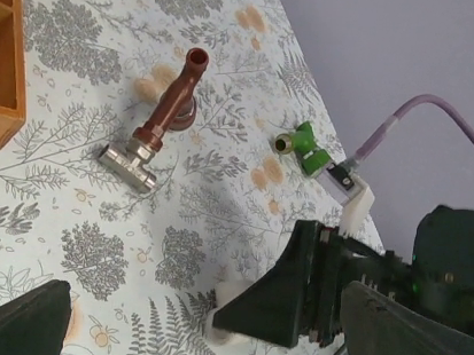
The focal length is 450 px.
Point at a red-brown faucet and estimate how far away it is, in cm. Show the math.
Location: (173, 113)
Opposite edges: (122, 176), (208, 62)
Span in the image = √((208 − 122)² + (176 − 62)²) = 143 px
Real span ≈ 12.5 cm
Depth = focal length × real span / span in the image = 450 × 12.5 / 143 = 39.3 cm
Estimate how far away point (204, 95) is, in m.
0.521
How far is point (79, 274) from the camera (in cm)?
33.6
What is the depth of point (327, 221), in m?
0.644
